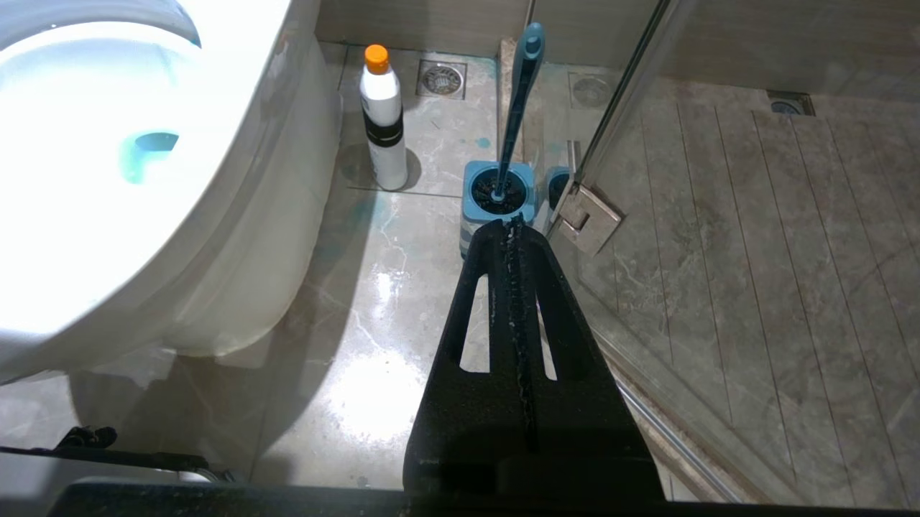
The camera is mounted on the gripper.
<question>Please work out how wide the cleaner is. (Unit: cm) Just the number.</question>
<answer>6</answer>
<question>Need depth of the cleaner from the camera. (Unit: cm) Just the number.</question>
<answer>68</answer>
